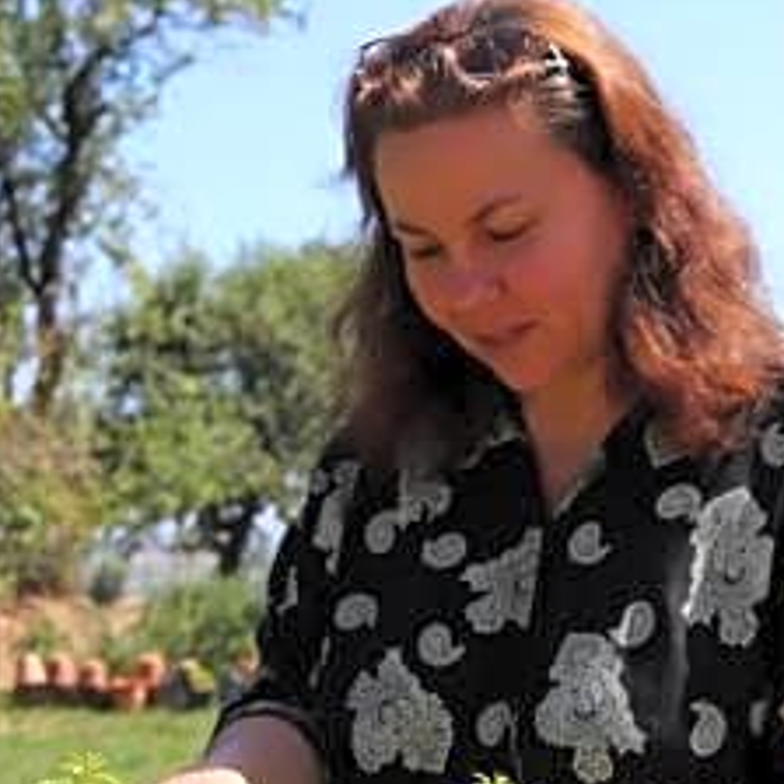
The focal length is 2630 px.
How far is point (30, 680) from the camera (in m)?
19.94
